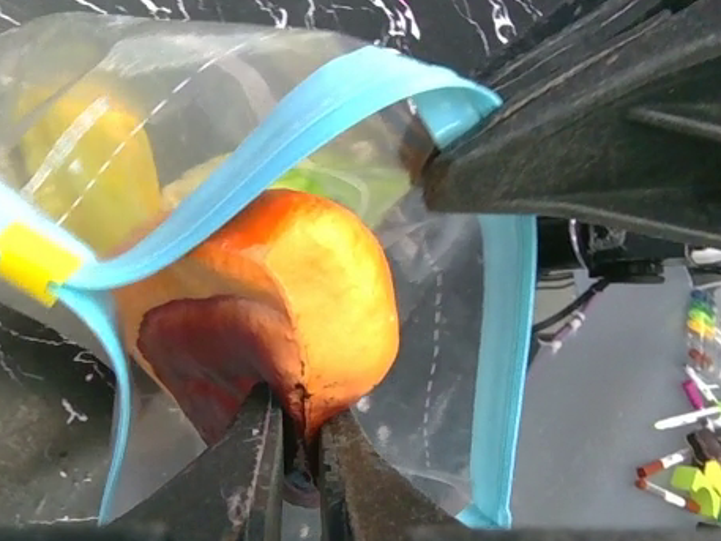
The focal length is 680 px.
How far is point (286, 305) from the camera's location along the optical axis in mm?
113

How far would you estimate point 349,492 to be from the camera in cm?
8.4

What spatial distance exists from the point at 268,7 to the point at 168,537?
0.445 m

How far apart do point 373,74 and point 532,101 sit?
27 millimetres

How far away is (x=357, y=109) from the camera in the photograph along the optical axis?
4.21 inches

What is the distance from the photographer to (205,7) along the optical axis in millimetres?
409

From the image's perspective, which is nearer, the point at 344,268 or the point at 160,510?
the point at 160,510

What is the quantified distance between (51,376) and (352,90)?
0.927 feet

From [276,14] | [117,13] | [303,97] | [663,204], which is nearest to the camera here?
[303,97]

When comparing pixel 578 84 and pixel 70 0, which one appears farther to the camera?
pixel 70 0

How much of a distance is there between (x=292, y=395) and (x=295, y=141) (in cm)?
4.3

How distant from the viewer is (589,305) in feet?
2.207

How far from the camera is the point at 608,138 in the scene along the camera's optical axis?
123mm

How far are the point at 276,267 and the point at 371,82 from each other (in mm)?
33

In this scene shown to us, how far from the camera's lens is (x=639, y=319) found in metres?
0.740

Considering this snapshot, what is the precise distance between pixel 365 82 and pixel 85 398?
0.949ft

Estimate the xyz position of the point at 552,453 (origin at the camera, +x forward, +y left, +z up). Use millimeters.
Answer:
(621, -173, -166)

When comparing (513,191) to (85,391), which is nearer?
(513,191)

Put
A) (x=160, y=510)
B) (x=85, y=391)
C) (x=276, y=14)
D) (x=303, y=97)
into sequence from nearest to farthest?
(x=160, y=510) < (x=303, y=97) < (x=85, y=391) < (x=276, y=14)

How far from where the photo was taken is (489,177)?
120 mm

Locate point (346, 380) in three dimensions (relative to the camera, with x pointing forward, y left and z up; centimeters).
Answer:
(11.9, 0.3, -1.9)

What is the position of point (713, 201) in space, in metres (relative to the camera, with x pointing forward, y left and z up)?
(0.148, -0.073, 0.014)

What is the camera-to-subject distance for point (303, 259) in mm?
114
